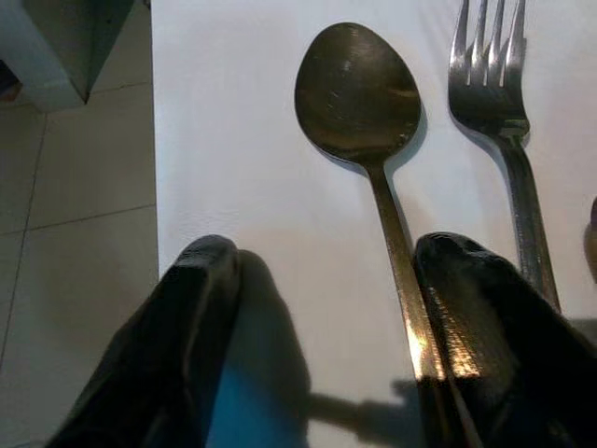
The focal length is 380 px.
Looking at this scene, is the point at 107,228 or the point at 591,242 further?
the point at 107,228

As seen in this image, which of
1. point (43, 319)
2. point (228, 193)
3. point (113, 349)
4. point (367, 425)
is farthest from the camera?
point (43, 319)

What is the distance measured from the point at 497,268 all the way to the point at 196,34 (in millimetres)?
143

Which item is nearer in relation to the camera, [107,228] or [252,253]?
[252,253]

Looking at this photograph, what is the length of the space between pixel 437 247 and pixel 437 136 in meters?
0.049

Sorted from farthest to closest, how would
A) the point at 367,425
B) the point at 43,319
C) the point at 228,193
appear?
the point at 43,319 → the point at 228,193 → the point at 367,425

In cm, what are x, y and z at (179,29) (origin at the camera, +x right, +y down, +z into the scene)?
(-4.9, -7.9, 15.7)

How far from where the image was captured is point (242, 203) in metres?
0.118

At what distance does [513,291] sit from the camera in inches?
2.68

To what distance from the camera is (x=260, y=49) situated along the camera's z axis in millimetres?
146

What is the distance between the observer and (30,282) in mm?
844

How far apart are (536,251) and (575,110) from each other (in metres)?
0.058

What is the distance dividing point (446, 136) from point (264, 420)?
0.326 feet

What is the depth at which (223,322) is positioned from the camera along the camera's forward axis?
8.5cm

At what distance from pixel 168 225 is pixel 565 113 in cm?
13.1

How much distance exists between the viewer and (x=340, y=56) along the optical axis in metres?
0.129

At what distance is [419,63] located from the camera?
0.135 m

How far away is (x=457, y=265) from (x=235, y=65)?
0.363 feet

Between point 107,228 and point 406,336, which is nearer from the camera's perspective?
point 406,336

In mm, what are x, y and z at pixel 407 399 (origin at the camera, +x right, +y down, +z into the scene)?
(26, 43, 91)

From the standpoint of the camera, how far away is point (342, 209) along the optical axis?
0.115 meters

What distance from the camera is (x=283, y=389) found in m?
0.093

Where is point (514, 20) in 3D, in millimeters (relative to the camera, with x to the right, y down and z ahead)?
(78, -72, 136)
